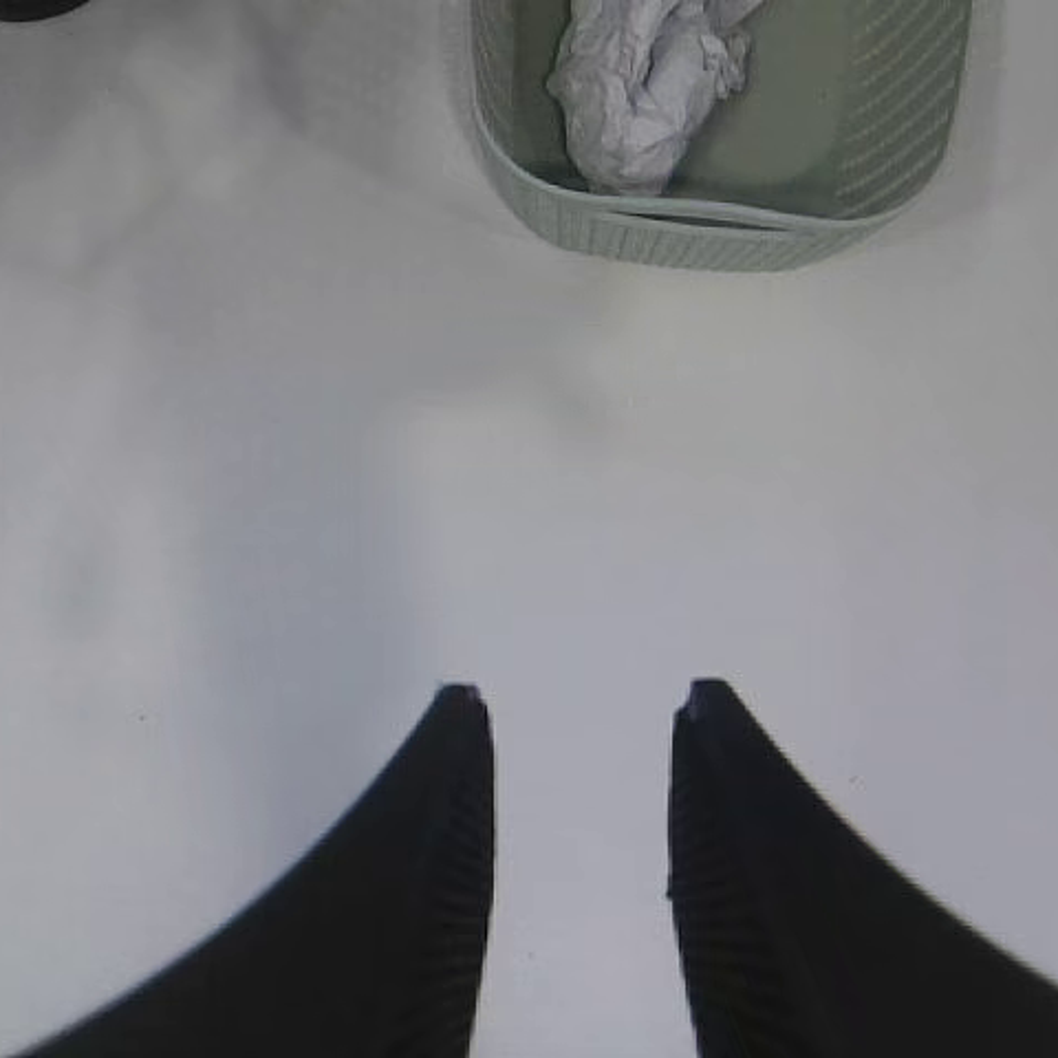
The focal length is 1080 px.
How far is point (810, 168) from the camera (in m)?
0.415
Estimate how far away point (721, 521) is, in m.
0.406
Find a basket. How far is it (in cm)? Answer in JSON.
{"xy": [849, 188], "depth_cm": 39.8}
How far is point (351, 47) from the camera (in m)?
0.415
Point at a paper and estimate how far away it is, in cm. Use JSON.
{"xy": [640, 78], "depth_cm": 37.7}
